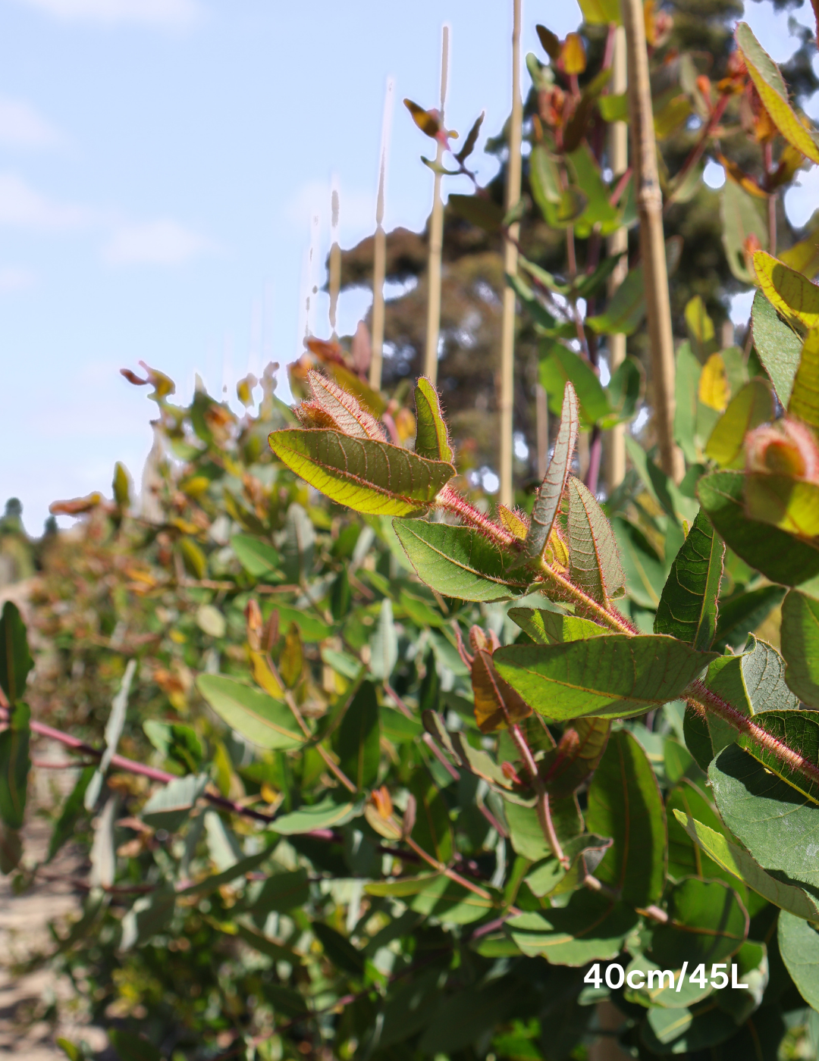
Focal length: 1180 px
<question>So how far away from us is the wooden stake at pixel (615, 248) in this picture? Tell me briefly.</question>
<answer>123.5 centimeters, roughly.</answer>
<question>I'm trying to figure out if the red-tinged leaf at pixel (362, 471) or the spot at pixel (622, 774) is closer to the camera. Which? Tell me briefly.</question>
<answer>Closer: the red-tinged leaf at pixel (362, 471)</answer>
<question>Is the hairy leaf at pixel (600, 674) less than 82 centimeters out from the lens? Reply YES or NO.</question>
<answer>YES</answer>
